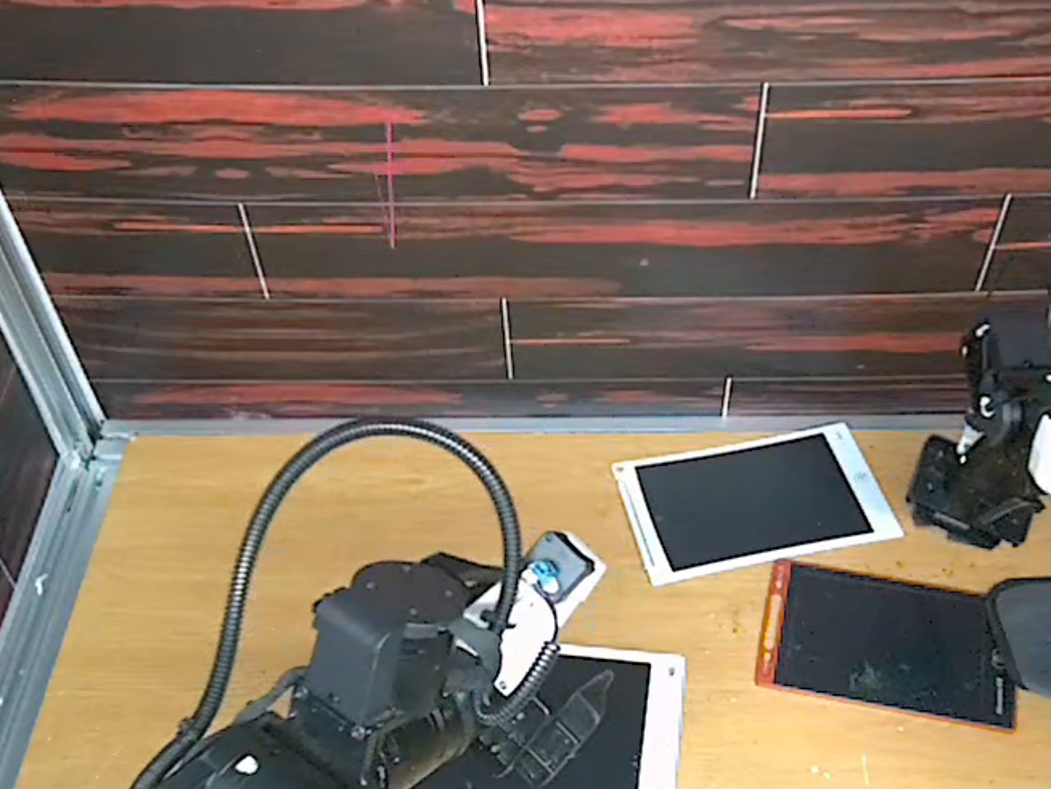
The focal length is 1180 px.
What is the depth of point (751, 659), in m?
1.046
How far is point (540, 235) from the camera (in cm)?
105.7
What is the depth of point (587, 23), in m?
0.908
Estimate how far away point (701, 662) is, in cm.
104.2
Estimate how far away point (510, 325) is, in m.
1.153
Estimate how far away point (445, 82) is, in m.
0.944
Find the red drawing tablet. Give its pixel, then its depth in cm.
(838, 637), 107.3 cm
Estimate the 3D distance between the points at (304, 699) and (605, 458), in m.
0.666
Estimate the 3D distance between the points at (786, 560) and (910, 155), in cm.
37.4
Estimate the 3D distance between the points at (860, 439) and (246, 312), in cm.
62.3
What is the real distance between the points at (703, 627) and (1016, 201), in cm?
46.8
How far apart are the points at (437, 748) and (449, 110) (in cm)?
57.7
